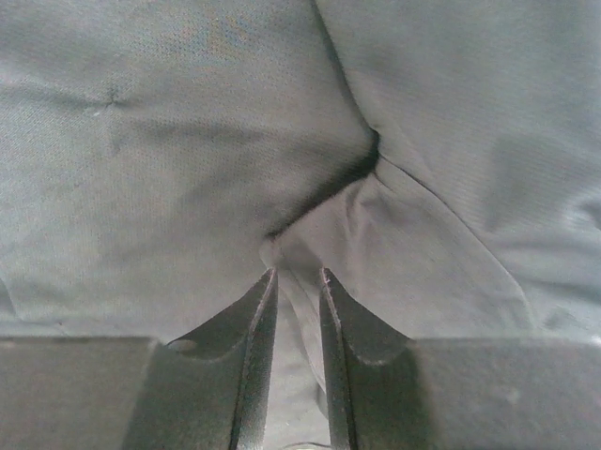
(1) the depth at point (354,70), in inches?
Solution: 4.9 in
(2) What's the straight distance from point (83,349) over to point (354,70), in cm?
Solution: 11.8 cm
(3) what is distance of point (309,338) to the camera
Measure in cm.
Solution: 19.1 cm
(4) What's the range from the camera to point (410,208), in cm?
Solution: 14.5 cm
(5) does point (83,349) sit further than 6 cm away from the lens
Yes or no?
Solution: no
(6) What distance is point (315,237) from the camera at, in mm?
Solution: 155 mm
